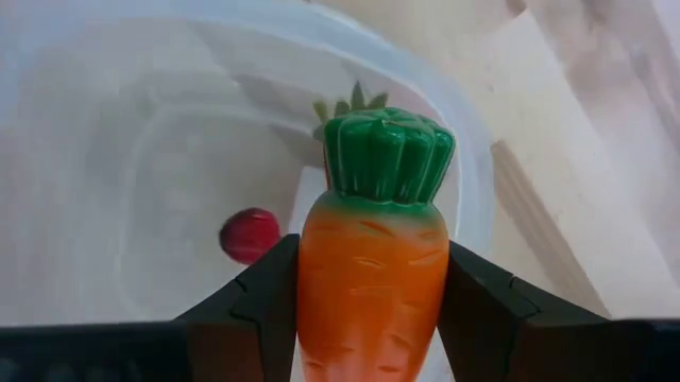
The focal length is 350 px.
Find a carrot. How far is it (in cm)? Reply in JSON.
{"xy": [371, 264], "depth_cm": 7.6}
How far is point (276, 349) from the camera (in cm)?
7.5
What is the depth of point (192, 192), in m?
0.153
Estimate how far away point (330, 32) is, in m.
0.152
